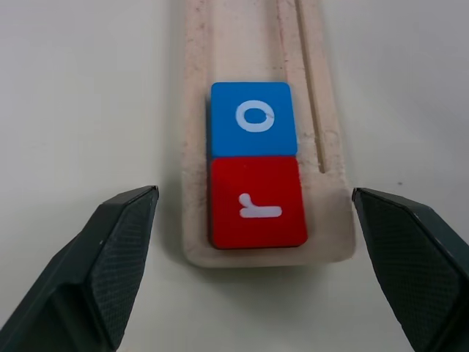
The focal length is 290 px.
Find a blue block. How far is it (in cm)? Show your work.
Position in the image: (251, 116)
Edges: (211, 120), (293, 118)
Apparent size = sqrt((293 - 211)^2 + (120 - 118)^2) = 82 px
True size: about 3.0 cm
Depth = focal length * true size / apparent size = 290 * 3.0 / 82 = 10.6 cm
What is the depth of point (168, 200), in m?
0.115
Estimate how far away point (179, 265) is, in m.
0.104
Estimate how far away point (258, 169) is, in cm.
9.9
